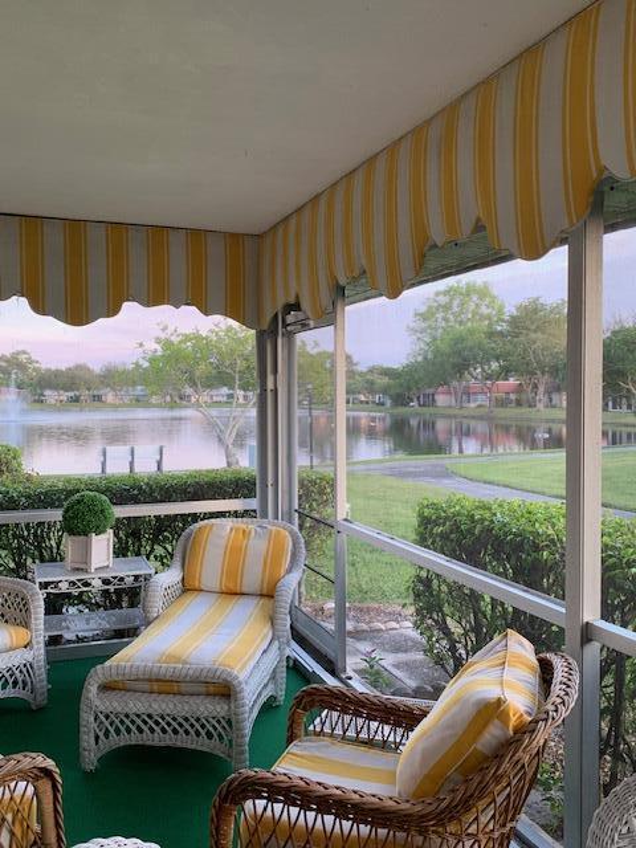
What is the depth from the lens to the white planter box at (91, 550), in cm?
424.6
